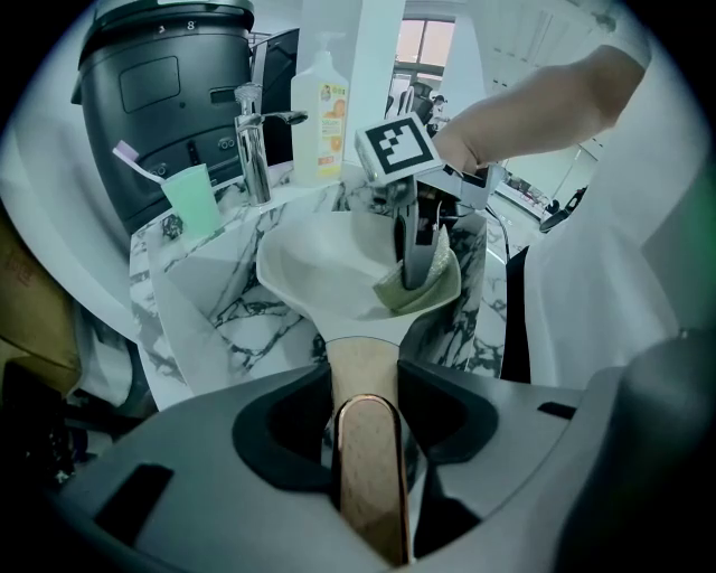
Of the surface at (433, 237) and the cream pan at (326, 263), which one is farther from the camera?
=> cream pan at (326, 263)
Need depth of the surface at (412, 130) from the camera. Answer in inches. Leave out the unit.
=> 4.9
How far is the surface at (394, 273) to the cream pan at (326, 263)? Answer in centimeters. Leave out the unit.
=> 18.1
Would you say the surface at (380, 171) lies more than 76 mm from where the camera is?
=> Yes
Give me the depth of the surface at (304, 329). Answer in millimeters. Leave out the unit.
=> 268
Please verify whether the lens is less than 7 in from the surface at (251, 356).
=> No
